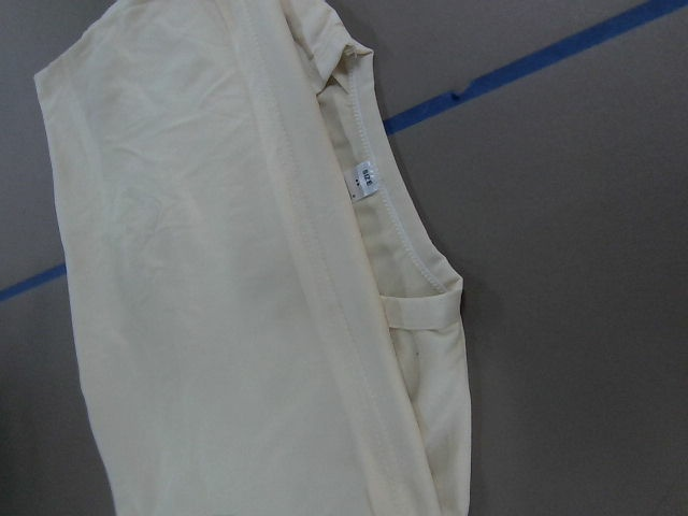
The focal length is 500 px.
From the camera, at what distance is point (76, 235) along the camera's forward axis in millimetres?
412

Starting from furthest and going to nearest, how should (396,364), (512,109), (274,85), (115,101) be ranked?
(115,101), (274,85), (396,364), (512,109)

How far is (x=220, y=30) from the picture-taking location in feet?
1.16

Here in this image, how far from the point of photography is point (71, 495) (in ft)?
1.33

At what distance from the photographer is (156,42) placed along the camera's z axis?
379mm

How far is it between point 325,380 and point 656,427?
175mm

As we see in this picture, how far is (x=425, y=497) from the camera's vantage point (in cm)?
27.0

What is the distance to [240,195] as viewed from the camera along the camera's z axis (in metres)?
0.34

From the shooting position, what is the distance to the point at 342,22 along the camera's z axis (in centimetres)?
31.1

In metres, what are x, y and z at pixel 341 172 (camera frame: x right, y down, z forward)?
(-0.002, -0.052, 0.307)

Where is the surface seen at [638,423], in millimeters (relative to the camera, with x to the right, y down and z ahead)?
(140, 80, 237)

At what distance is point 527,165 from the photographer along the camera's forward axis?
0.26 metres

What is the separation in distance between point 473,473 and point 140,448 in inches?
9.68

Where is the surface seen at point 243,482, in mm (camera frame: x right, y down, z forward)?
(-67, 150, 329)

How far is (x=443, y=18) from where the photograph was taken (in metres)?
0.28

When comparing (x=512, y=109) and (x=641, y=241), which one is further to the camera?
(x=512, y=109)

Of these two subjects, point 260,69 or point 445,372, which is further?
point 260,69

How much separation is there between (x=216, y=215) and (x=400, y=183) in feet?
0.44

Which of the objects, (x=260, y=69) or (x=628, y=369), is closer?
(x=628, y=369)

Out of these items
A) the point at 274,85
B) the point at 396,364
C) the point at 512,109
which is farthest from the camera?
the point at 274,85

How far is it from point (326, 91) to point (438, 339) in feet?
0.55

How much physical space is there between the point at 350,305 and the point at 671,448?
174 millimetres

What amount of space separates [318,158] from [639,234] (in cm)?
18.1
